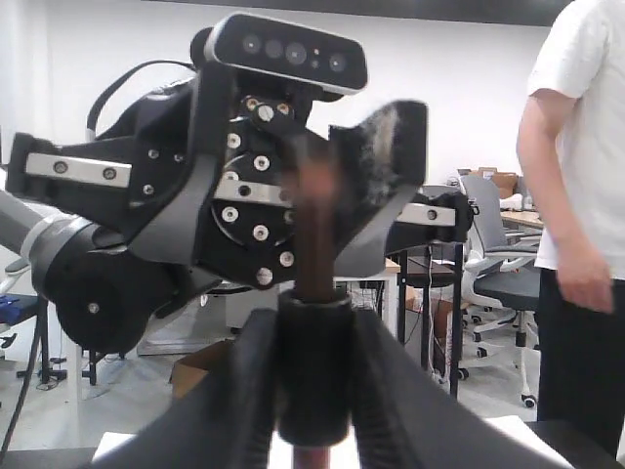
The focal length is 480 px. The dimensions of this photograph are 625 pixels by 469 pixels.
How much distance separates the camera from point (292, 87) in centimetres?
20.4

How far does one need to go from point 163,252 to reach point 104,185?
0.101 feet

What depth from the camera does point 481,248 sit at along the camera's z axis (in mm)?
2339

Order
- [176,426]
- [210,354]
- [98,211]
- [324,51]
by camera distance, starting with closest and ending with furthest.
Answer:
[176,426], [98,211], [324,51], [210,354]

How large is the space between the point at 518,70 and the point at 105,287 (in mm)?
4624

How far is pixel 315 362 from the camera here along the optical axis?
0.348ft

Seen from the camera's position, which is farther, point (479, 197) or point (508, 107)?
point (508, 107)

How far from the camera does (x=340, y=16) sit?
424.5 cm

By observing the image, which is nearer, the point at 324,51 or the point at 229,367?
the point at 229,367

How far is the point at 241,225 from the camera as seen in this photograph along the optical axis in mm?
172

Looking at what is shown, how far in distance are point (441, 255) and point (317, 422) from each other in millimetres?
2187

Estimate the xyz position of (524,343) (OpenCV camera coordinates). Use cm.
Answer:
(114.5, 70.3, 259.7)

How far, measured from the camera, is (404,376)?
0.279ft

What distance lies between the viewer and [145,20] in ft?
13.554

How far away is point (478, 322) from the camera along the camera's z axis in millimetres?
3200

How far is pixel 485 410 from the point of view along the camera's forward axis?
86.79 inches

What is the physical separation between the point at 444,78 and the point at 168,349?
10.473ft

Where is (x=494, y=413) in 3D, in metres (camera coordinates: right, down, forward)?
(0.825, 0.909, 2.184)

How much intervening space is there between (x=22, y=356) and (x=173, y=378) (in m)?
1.049

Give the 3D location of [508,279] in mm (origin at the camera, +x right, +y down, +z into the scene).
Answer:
(1043, 356, 2562)

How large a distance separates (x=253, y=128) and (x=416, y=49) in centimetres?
442.4

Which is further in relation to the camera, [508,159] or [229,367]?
[508,159]

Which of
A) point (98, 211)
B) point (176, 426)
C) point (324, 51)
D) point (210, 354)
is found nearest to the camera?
point (176, 426)
